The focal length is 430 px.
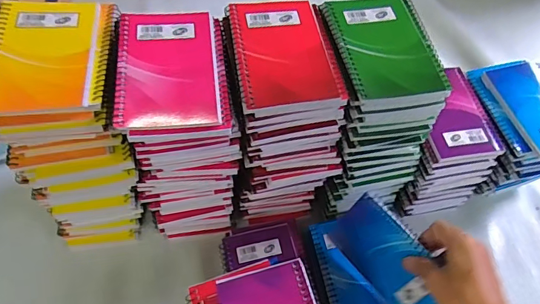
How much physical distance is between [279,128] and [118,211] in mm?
244

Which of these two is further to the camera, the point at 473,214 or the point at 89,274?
the point at 473,214

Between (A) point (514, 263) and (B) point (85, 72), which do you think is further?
(A) point (514, 263)

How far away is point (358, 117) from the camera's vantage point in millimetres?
395

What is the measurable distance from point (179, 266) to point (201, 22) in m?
0.289

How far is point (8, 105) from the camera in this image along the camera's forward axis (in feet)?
1.141

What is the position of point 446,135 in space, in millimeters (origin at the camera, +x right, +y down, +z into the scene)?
(203, -19, 484)

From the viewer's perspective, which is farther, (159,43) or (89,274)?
(89,274)

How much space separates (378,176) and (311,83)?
0.178 meters

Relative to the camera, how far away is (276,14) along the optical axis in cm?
42.0

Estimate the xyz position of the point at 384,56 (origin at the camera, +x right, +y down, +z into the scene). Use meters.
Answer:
(0.105, -0.087, 0.390)

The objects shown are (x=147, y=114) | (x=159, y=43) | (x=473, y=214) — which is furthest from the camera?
(x=473, y=214)

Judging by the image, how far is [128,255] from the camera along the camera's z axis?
0.542 metres

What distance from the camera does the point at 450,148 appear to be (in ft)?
1.572

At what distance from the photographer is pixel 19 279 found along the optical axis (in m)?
0.524

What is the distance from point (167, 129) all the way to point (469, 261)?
27.8cm

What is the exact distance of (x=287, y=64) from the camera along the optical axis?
0.385m

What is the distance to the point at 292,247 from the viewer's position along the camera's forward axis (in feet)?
1.645

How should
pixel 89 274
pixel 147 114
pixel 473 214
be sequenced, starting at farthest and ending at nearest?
1. pixel 473 214
2. pixel 89 274
3. pixel 147 114

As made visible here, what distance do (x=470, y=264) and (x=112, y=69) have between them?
1.141ft

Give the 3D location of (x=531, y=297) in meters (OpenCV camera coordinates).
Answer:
(0.330, 0.184, 0.522)

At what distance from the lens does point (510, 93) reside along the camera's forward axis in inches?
20.20

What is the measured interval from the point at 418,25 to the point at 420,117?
0.304 feet
